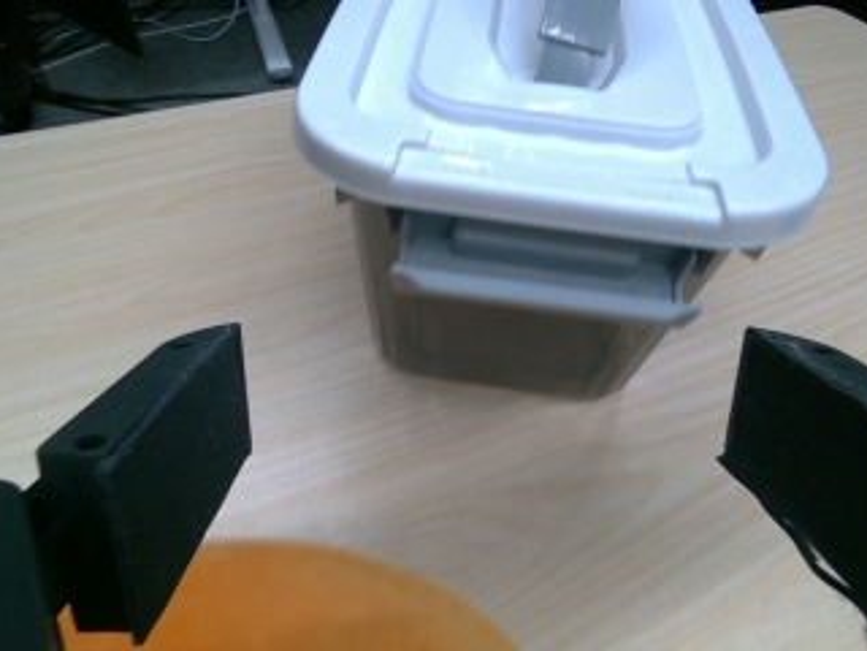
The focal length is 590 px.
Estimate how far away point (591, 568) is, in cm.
23.1
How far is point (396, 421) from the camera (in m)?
0.267
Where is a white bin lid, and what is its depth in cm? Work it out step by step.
Pixel: (670, 153)
Edge pixels: (296, 124), (811, 124)
Apparent size = 811 - 296 = 515 px
Physical size: about 16.7 cm
Depth = focal length * physical size / apparent size = 590 * 16.7 / 515 = 19.1 cm
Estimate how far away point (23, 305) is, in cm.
29.8
